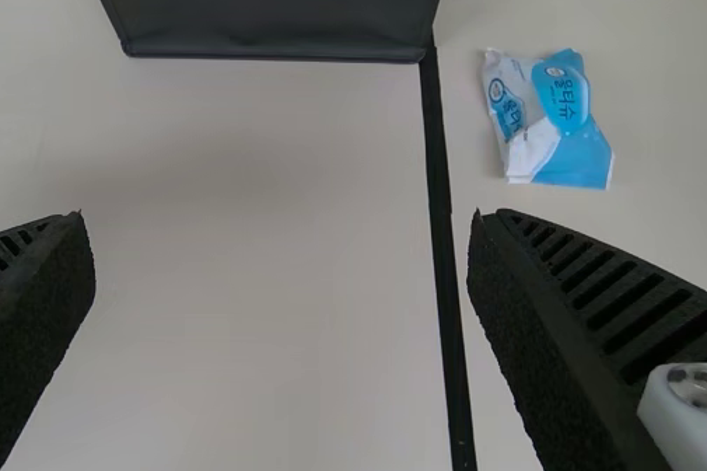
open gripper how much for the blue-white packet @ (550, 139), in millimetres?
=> about 78 millimetres
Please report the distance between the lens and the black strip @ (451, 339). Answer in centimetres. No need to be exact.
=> about 43 centimetres
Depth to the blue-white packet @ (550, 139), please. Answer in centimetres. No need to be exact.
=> about 45 centimetres
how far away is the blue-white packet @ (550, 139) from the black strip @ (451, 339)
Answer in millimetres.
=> about 182 millimetres
